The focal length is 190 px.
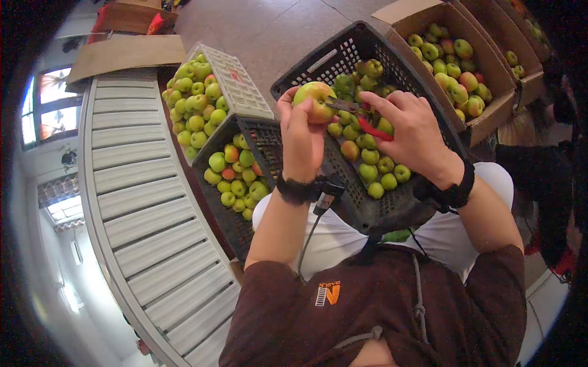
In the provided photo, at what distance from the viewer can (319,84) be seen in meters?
0.237

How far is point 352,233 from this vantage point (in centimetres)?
43.2

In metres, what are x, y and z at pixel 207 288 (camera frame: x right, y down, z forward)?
(-0.426, 0.469, 0.696)

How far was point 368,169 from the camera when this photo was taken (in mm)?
651

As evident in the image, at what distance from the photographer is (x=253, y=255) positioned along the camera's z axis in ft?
1.061

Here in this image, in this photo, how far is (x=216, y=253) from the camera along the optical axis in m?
0.883

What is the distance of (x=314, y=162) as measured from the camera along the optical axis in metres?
0.271

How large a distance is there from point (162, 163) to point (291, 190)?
3.566 feet

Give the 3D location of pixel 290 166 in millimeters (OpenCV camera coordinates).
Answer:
(-14, -28, 256)

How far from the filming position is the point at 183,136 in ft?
2.190

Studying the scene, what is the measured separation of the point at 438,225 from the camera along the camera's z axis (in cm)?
34.4

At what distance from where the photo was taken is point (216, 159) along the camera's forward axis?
2.320 feet

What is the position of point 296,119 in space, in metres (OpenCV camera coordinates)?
(-0.005, -0.084, 0.224)

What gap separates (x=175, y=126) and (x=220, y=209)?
451 mm

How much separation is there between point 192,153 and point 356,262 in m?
0.772
